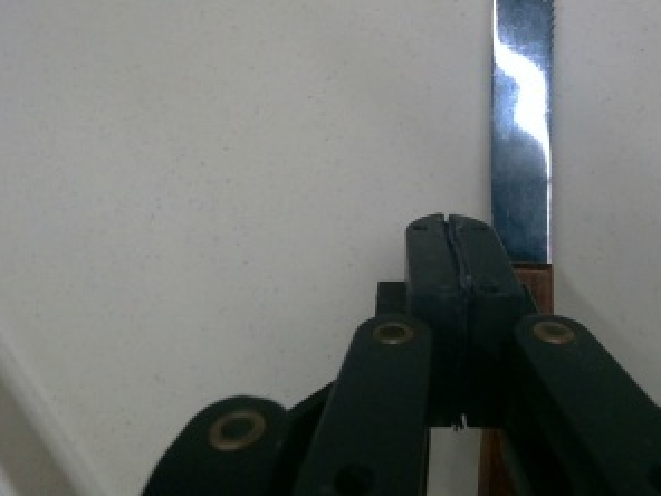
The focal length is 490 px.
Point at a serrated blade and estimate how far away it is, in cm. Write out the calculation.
Location: (521, 103)
Endpoints: (491, 110), (549, 111)
Apparent size = sqrt((549 - 491)^2 + (111 - 110)^2) = 58 px
Physical size: about 1.4 cm
Distance from the camera = focal length * physical size / apparent size = 490 * 1.4 / 58 = 11.8 cm
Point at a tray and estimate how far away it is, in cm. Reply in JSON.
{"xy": [213, 128], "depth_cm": 12.9}
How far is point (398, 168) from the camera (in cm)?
12.0
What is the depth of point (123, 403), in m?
0.118
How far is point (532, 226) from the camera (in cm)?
11.3
